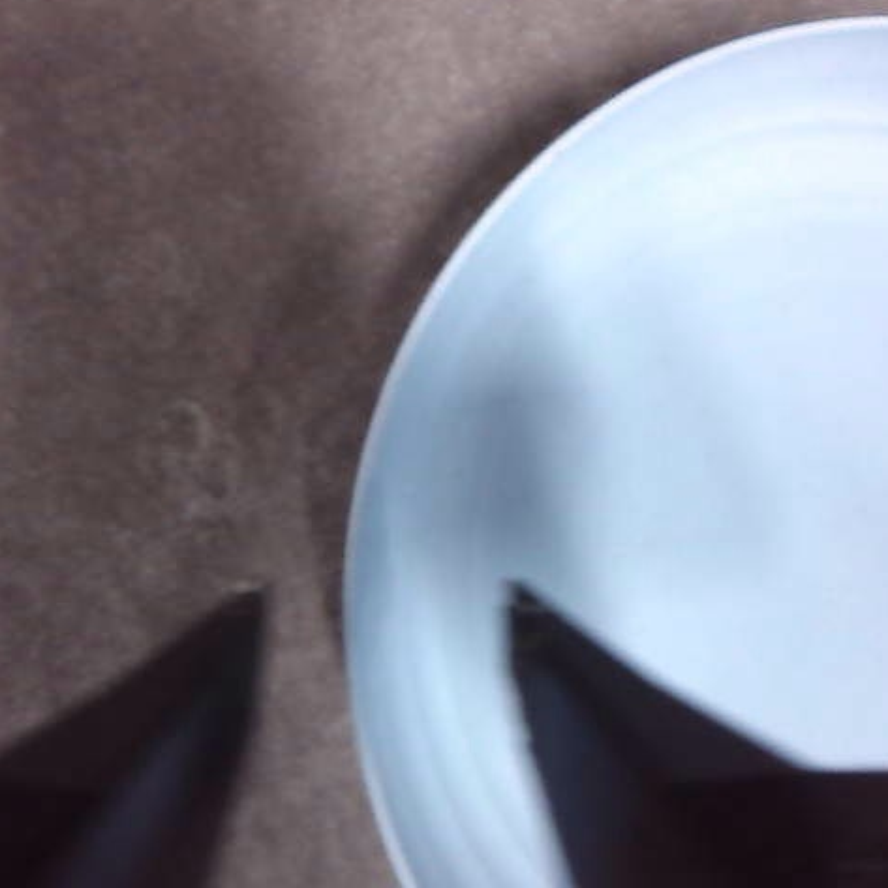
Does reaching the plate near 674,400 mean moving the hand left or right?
It's right for the plate near 674,400.
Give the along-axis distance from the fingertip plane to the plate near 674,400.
The plate near 674,400: 0.043 meters.
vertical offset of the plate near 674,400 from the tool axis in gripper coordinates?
You'd move 0.021 meters up.
